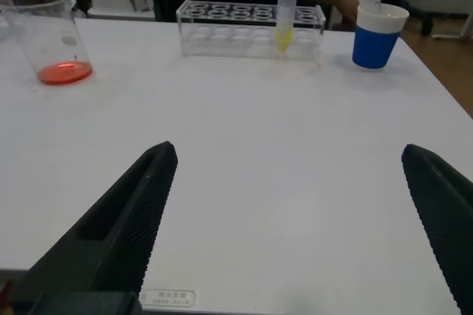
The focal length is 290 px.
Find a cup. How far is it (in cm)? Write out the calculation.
Position in the image: (379, 23)
Edges: (355, 33), (397, 39)
Span in pixels = √((397 - 355)² + (39 - 33)²) = 42 px
True span ≈ 6.4 cm
Distance from the camera = focal length × true span / span in pixels = 290 × 6.4 / 42 = 44.2 cm
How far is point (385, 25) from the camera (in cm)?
43.9
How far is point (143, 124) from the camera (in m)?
0.364
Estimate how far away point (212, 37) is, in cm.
54.8
